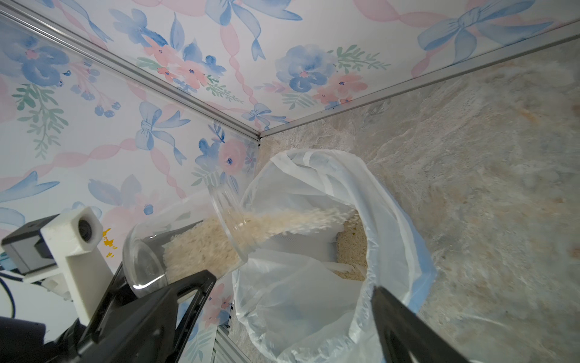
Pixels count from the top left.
In the left-right direction, the bin seen at x=386, y=201 is displaced from the claw by five inches right.
